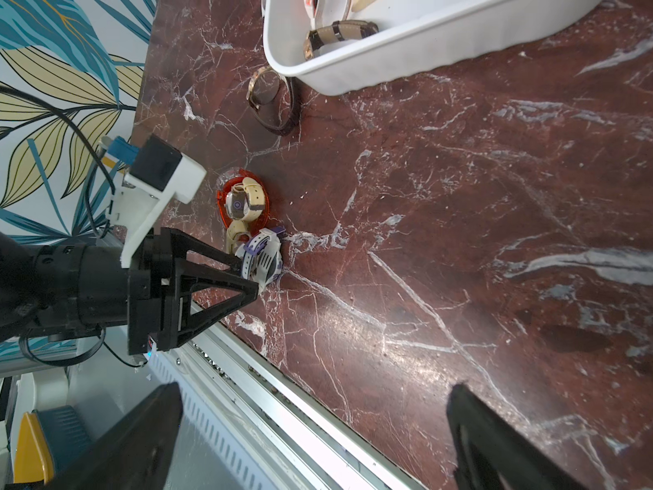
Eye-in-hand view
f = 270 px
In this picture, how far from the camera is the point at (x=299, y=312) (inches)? around 11.1 inches
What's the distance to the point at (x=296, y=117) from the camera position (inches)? around 11.5 inches
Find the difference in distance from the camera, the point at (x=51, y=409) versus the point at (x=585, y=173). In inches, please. around 15.5 inches
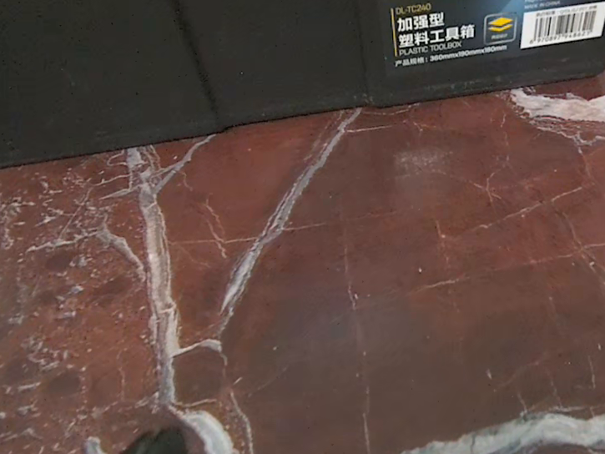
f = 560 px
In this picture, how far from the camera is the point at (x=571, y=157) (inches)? around 9.6 inches
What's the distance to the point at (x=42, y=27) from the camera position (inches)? around 9.3 inches
